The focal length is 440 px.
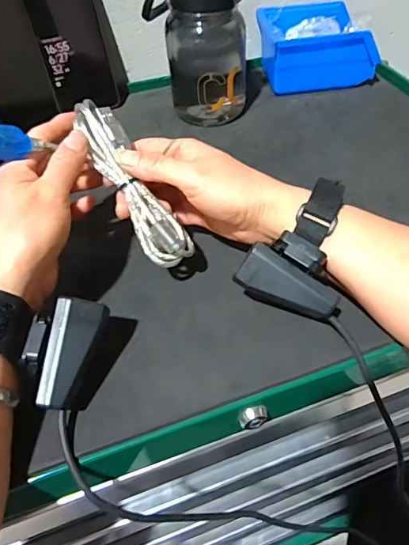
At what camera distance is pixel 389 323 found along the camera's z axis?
29.9 centimetres

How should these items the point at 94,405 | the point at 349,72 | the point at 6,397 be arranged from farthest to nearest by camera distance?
the point at 349,72, the point at 94,405, the point at 6,397

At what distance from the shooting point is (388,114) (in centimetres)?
53.1

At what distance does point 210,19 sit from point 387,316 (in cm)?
36.4

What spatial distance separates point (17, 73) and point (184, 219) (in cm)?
30.3

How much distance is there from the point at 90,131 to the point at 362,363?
25.9 cm

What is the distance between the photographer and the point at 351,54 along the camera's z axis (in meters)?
0.545

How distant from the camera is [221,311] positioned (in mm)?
343

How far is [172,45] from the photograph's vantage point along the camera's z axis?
1.621ft

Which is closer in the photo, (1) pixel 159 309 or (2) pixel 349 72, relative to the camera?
(1) pixel 159 309

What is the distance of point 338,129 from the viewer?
0.515 meters

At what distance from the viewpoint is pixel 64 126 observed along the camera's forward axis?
34.3cm

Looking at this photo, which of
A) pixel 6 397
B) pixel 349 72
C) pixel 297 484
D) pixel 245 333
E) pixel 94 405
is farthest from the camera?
pixel 349 72

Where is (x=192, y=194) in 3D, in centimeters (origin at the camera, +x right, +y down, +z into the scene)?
(-0.8, -5.6, 32.2)

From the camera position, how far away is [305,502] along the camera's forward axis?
1.951ft

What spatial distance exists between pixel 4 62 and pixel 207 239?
330 millimetres

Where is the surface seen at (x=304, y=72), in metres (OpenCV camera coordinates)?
(0.125, -0.251, 0.558)

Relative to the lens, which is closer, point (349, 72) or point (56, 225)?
point (56, 225)

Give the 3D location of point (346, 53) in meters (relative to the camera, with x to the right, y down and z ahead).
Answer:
(0.174, -0.269, 0.544)

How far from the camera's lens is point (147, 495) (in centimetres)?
39.8

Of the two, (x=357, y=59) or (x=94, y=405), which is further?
(x=357, y=59)

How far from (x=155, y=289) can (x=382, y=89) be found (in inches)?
16.55

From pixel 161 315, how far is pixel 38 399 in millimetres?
111
